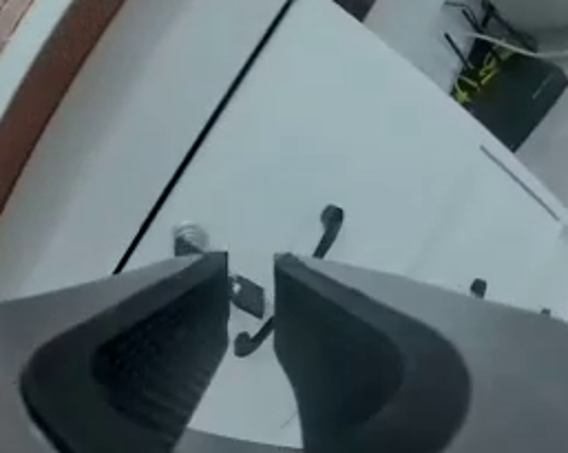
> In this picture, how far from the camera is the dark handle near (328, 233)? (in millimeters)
around 221 millimeters
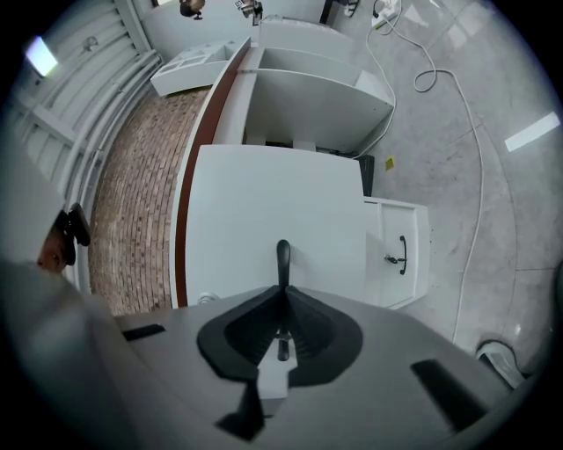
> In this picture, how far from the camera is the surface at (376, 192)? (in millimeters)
around 566 millimeters
